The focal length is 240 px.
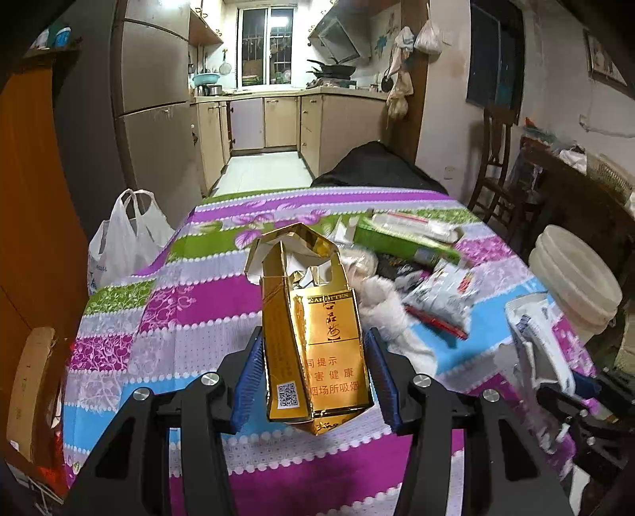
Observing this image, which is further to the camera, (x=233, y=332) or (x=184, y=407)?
(x=233, y=332)

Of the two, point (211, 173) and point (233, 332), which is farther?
point (211, 173)

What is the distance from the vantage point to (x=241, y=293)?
26.4 cm

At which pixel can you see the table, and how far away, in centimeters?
[198,317], 23.4 centimeters

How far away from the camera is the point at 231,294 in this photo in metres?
0.262

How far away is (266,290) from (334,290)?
0.034 metres

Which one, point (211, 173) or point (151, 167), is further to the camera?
point (211, 173)

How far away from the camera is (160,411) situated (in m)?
0.061

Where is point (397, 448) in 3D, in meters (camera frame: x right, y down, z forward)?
(0.062, 0.137, 0.142)

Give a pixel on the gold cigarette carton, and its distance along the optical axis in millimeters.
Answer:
(313,337), 114 millimeters

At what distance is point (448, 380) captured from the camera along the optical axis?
185 millimetres

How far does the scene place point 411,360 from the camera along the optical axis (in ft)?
0.636

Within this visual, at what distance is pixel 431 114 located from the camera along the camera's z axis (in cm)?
116.8

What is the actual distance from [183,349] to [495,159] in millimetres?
1910

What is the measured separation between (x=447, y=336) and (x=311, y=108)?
2010 mm

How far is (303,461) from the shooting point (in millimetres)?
136

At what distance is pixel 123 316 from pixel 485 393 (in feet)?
1.436

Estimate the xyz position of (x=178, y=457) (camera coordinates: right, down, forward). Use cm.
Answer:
(-10.7, 14.6, 12.4)

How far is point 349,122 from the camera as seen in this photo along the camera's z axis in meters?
1.427
